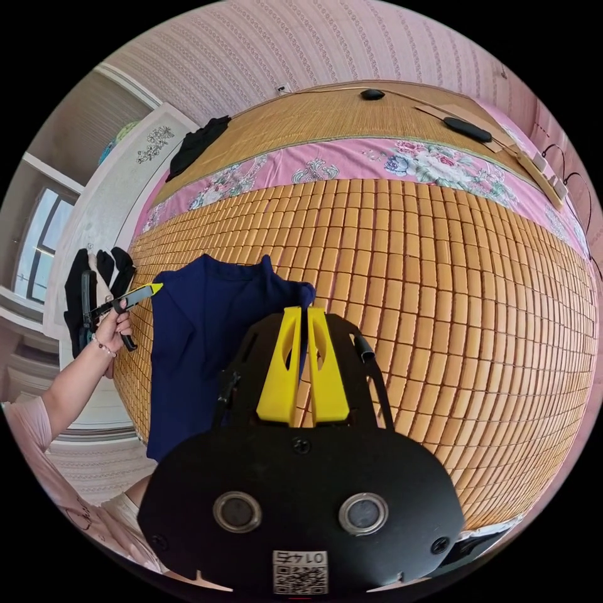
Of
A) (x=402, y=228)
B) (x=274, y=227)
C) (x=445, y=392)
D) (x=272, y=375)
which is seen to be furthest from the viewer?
(x=274, y=227)

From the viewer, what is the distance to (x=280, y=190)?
32.2cm

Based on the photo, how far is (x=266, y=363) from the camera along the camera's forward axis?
0.253ft

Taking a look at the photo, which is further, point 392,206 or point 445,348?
point 392,206

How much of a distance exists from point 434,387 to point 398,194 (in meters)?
0.288

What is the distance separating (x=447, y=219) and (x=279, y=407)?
12.39 inches

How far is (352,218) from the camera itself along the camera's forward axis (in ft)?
0.818

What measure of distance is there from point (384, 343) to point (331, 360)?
148mm

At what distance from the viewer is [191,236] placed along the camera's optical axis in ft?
1.351

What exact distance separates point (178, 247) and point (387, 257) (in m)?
0.535

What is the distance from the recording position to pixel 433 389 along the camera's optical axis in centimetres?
16.2

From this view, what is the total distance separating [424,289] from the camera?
7.55 inches

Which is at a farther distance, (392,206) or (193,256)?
(193,256)

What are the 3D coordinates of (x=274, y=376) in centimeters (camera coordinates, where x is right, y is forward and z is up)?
(-1.2, 7.2, -2.9)

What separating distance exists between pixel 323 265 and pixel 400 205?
0.159 m

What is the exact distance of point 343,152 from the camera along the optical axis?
29.4 cm

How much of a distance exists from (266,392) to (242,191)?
0.466 m

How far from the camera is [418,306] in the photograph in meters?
0.191

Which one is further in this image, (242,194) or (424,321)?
(242,194)

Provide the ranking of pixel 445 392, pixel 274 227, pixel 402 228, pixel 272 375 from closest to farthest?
pixel 272 375
pixel 445 392
pixel 402 228
pixel 274 227

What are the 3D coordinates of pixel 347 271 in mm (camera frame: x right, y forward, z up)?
(61, 234, 50)

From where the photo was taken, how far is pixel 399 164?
0.241 m

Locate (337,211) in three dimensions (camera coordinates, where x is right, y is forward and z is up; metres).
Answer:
(0.058, 0.262, 0.158)
